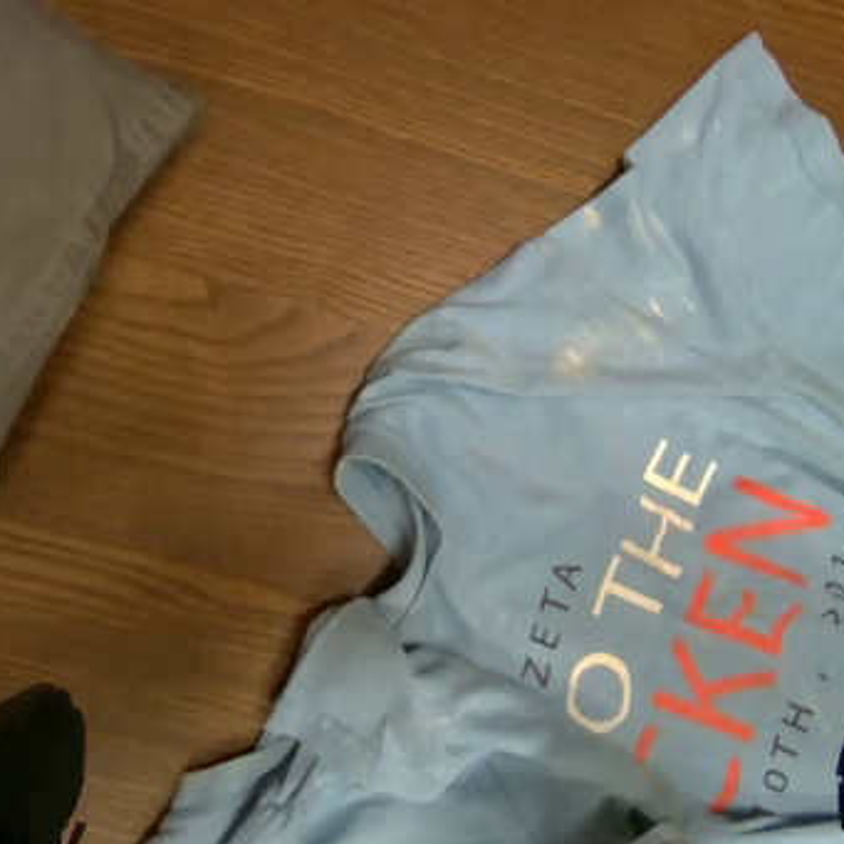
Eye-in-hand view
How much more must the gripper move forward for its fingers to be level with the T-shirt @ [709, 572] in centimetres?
25.4 cm
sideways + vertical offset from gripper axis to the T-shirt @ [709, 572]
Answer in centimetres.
right: 11.7 cm, then down: 15.4 cm
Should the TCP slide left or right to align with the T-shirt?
right
